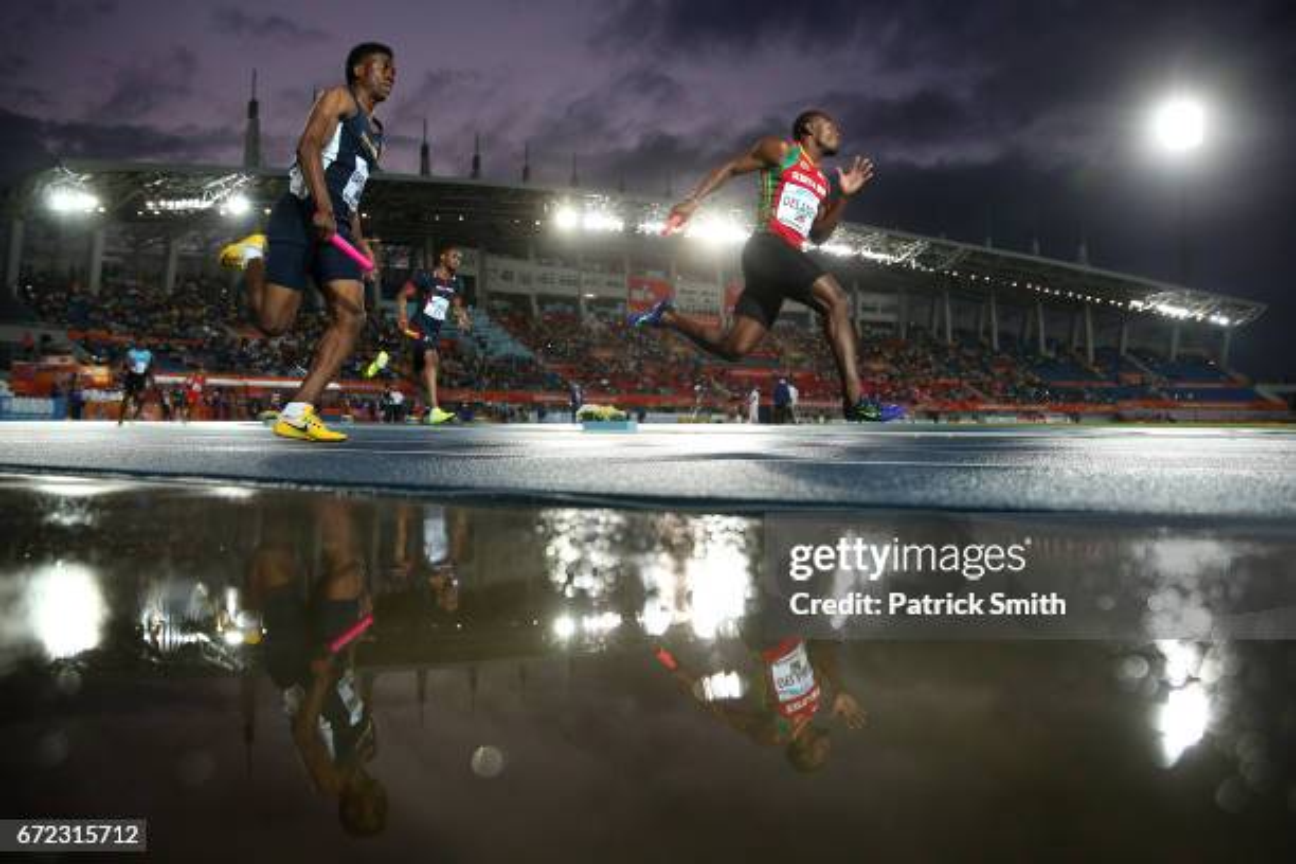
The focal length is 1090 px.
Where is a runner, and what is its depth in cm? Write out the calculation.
Position in the image: (314, 229)
Opposite edges: (284, 437), (356, 47)
Size in pixels = sqrt((356 - 284)^2 + (437 - 47)^2) = 397 px
True size ≈ 174.2 cm
Depth = focal length * true size / size in pixels = 1090 * 174.2 / 397 = 478.3 cm
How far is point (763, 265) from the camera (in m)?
5.561
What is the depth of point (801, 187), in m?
5.621
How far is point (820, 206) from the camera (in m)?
5.762
